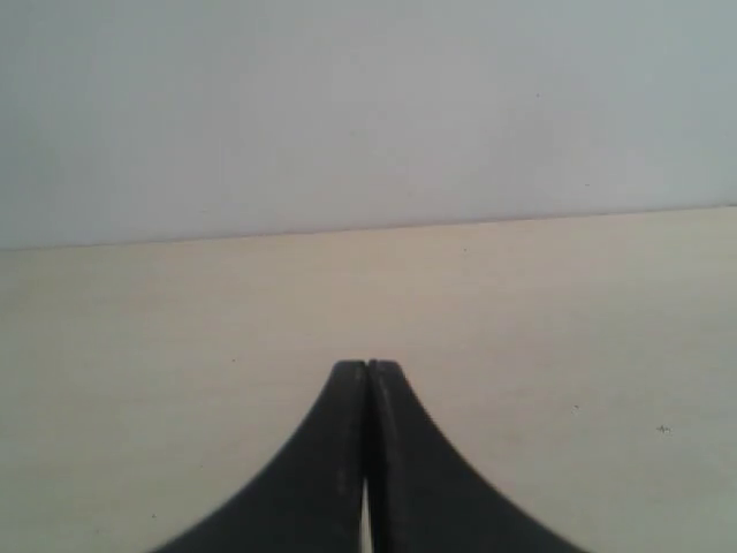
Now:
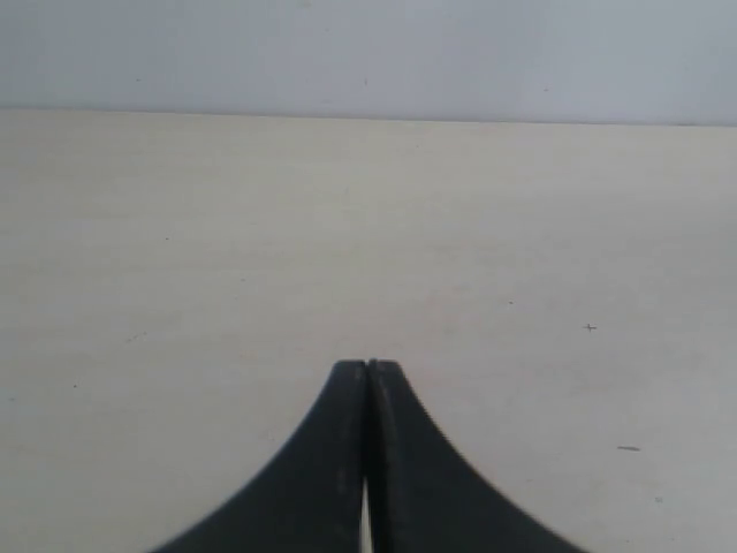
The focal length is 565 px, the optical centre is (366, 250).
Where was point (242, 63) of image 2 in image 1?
[295, 186]
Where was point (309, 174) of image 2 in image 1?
[362, 283]
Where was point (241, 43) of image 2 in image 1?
[293, 168]
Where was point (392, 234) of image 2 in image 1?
[447, 338]
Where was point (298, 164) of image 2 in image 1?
[352, 274]
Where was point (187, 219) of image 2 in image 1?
[251, 337]
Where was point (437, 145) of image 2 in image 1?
[484, 245]
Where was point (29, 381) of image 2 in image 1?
[111, 512]
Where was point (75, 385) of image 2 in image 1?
[153, 514]
